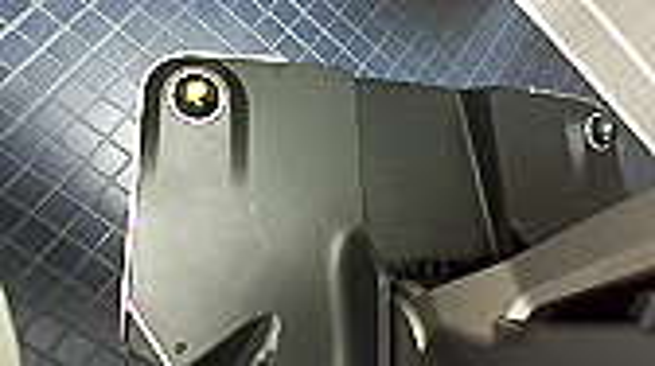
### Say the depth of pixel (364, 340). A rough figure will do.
13 inches

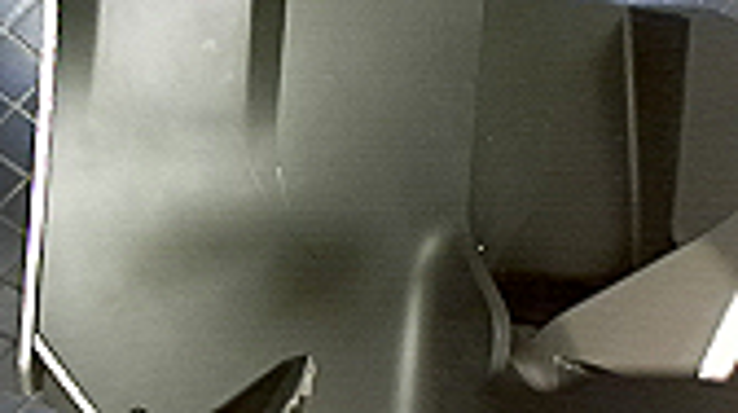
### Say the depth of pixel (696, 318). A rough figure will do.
6 inches

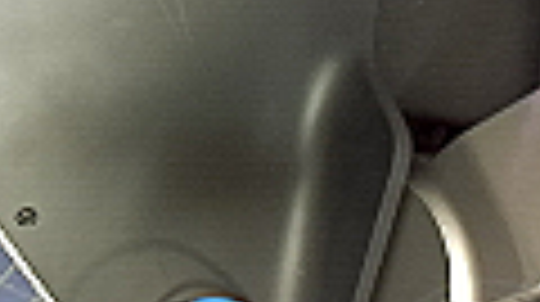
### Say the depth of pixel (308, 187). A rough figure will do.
9 inches

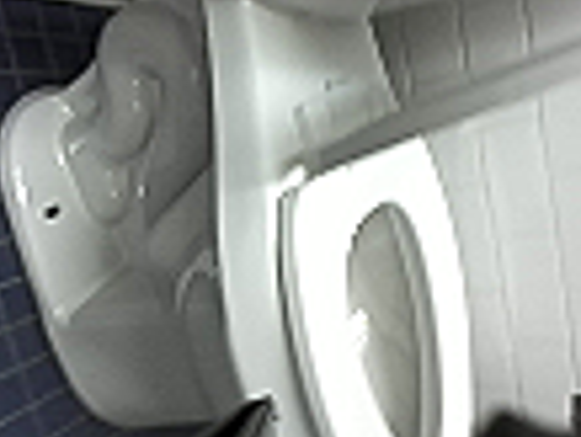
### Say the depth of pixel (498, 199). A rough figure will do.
25 inches

